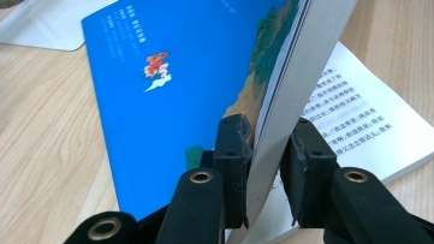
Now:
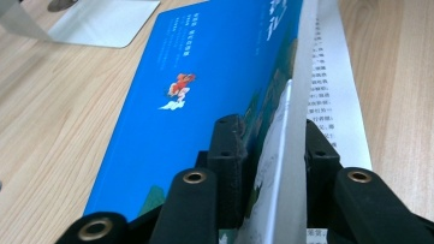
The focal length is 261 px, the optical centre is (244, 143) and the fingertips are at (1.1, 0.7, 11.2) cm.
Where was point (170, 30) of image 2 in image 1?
[107, 28]
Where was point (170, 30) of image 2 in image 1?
[107, 28]
